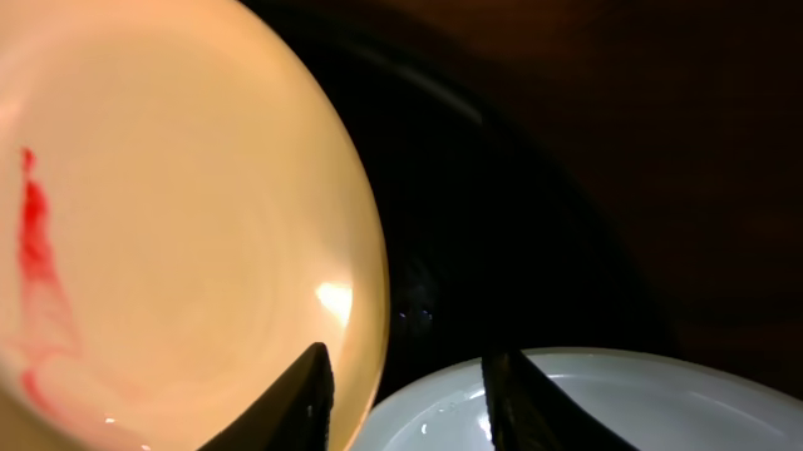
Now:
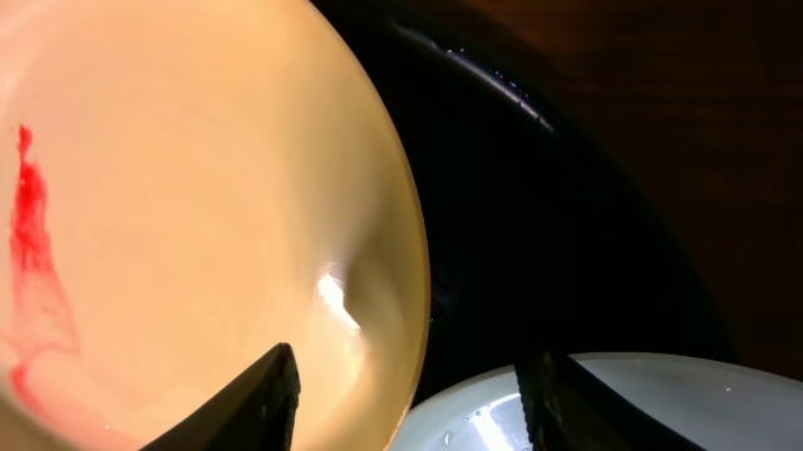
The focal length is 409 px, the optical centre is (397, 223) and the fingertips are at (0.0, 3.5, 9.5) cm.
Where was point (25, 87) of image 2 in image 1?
[28, 114]
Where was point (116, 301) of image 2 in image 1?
[113, 305]
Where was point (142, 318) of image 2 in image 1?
[138, 321]
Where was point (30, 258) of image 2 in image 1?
[35, 268]
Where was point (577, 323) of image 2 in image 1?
[534, 314]
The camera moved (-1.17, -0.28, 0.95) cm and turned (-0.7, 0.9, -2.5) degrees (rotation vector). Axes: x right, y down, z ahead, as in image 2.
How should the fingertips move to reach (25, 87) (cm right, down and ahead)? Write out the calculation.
Match in image 1: (28, 114)
Lens distortion: small
Corrected for the turn = (28, 114) rotated by (0.7, -0.9, 2.5) degrees = (20, 91)
Disparity in x = 20 - 25 = -5 px, too small to triangulate
Depth by eye ~ 12.0 cm
Right of the camera ~ -11.1 cm
Down from the camera ~ -4.1 cm
Offset = (right, down, depth) - fingertips = (-11.1, -4.1, 12.0) - (0.0, 3.5, 9.5) = (-11.1, -7.6, 2.5) cm
Between the fingers? no
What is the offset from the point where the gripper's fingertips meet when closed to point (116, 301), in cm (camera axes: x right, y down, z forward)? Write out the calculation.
Match in image 1: (113, 305)
Lens distortion: small
Corrected for the turn = (113, 305) rotated by (0.7, -0.9, 2.5) degrees = (101, 288)
Disparity in x = 101 - 116 = -15 px
Pixels from centre = 101 - 397 = -296 px
Depth = (focal length * move right - pixels from centre * move ahead) / disparity = (409 * (-1.17) - (-296) * 0.95) / (-15) = (-478.53 - (-281.2)) / (-15) = -197.33 / (-15) = 13.2 cm
Right of the camera = (x - centre x) * depth / focal length = (116 - 397) * 13.2 / 409 = -9.1 cm
Down from the camera = (y - centre y) * depth / focal length = (301 - 223) * 13.2 / 409 = 2.5 cm
Offset = (right, down, depth) - fingertips = (-9.1, 2.5, 13.2) - (0.0, 3.5, 9.5) = (-9.1, -1.0, 3.7) cm
Between the fingers? no
